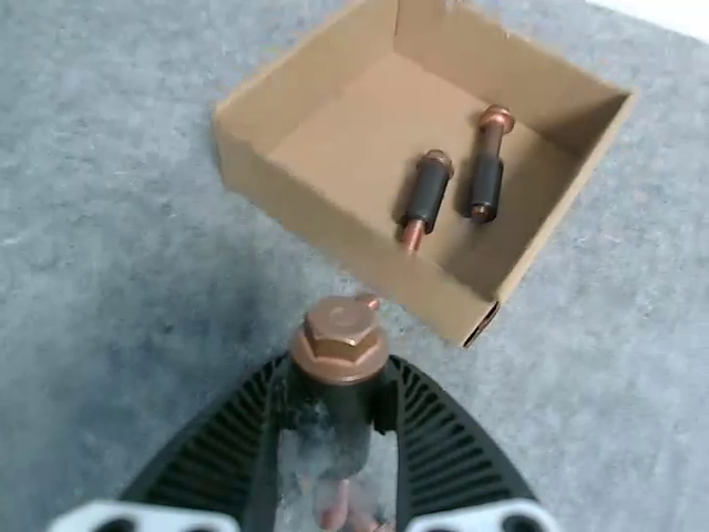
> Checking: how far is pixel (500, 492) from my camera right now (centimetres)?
about 8.1 centimetres
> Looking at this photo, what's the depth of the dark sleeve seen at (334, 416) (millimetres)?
about 114 millimetres
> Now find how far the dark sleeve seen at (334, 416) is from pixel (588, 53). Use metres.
about 0.348 metres
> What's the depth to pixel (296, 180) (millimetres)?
about 214 millimetres
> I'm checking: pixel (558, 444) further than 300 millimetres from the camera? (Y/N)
N
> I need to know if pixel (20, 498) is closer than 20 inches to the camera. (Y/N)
Y
